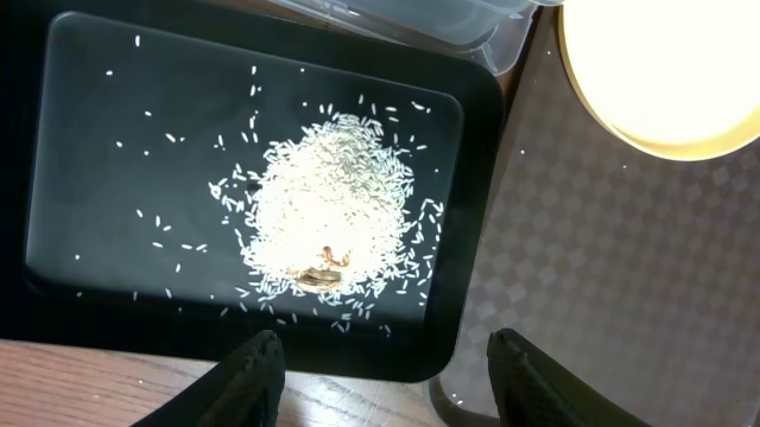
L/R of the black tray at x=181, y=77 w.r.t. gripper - Left
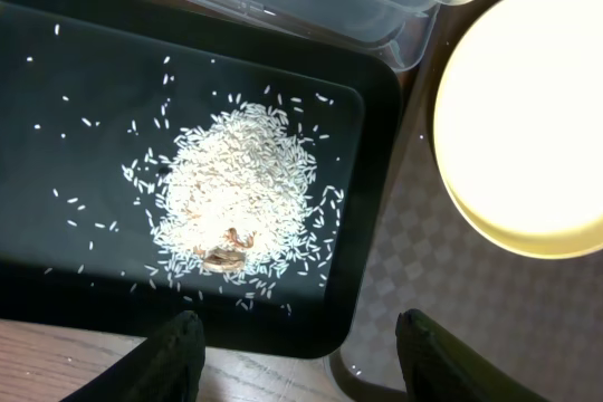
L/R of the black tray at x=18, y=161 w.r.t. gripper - Left
